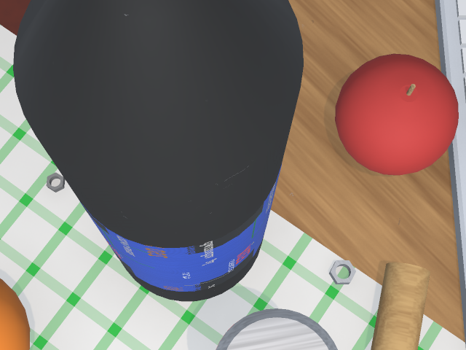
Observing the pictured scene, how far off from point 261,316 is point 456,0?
27.4 centimetres

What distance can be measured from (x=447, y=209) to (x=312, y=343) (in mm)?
190

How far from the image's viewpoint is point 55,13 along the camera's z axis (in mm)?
201

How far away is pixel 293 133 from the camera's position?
0.482 meters

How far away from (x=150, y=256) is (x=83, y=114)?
0.400 feet

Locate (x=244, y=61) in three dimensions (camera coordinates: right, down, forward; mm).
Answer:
(3, -30, 208)

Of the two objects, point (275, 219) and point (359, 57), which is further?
point (359, 57)

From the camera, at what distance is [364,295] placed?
452 mm

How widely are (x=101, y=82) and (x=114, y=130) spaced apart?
0.016 m

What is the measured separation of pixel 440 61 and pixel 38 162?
25.5 cm

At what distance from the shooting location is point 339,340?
17.49 inches

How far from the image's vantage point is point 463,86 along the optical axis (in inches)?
18.78

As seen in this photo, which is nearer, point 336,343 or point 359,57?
point 336,343

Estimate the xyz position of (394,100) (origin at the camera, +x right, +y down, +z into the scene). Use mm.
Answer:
(86, -40, 421)

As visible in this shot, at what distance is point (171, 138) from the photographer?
0.211m

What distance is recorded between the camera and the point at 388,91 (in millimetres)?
423

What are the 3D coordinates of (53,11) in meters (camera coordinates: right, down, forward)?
(-0.046, -0.042, 0.203)

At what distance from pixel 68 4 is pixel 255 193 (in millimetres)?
105

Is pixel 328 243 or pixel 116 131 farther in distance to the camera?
pixel 328 243

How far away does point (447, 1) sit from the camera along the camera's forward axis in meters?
0.493

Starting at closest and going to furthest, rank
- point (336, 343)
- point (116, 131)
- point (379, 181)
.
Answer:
point (116, 131) < point (336, 343) < point (379, 181)

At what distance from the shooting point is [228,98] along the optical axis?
0.690ft

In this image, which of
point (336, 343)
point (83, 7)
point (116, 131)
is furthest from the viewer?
point (336, 343)
